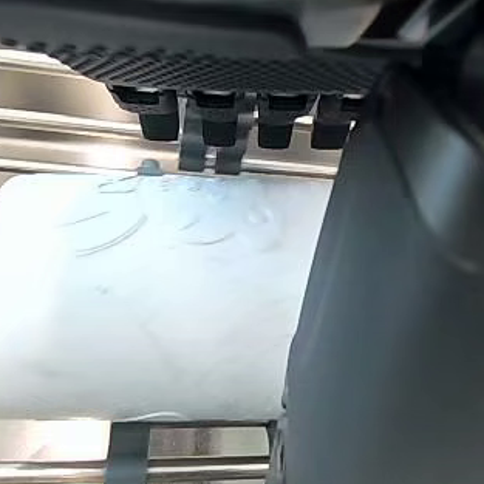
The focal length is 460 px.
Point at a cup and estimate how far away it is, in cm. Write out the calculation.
Pixel: (139, 297)
Endpoints: (147, 420), (150, 175)
Span in pixels = sqrt((150 - 147)**2 + (420 - 175)**2) = 245 px
Physical span ~ 6.8 cm
Depth = focal length * physical span / span in pixels = 460 * 6.8 / 245 = 12.8 cm
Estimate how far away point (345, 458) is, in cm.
6.4
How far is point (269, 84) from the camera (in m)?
0.075
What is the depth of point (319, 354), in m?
0.067
